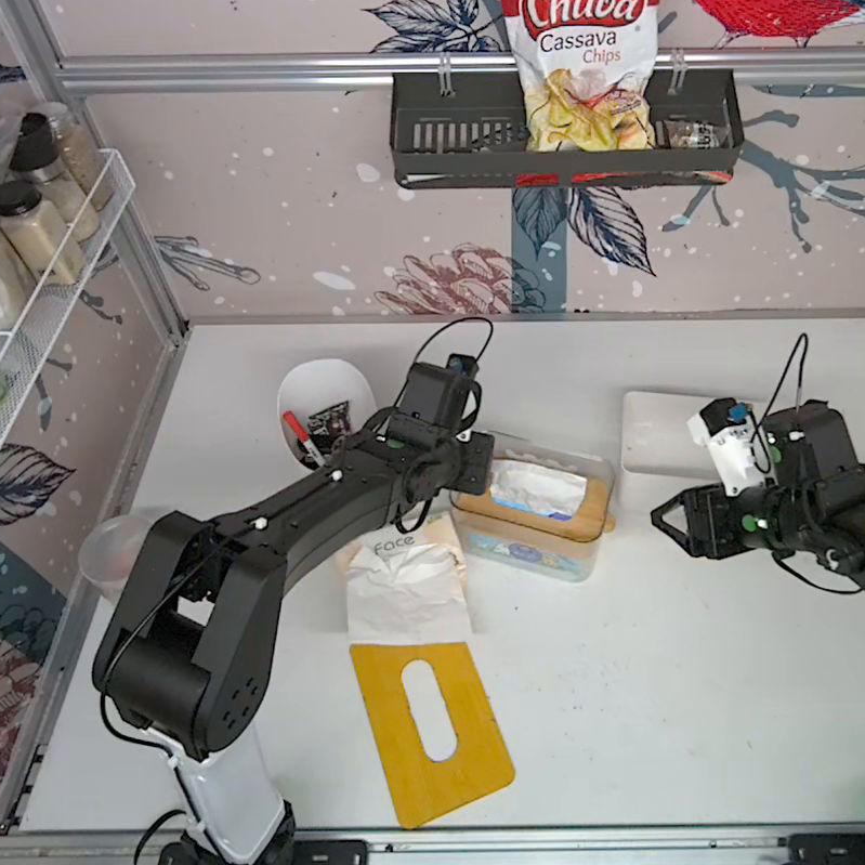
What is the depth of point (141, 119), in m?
1.015
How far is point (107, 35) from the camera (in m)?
0.927
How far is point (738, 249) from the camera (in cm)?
121.4
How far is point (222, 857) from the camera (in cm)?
63.0
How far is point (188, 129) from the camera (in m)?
1.043
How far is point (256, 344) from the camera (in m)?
1.228
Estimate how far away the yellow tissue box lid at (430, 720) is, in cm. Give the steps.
Physical span ≈ 13.3 cm
Endpoints: (370, 740), (491, 700)
Apparent span = √((491 - 370)² + (740 - 700)²) = 127 px
Focal length ≈ 790 px
Depth = focal length × physical span / apparent span = 790 × 13.3 / 127 = 82.7 cm
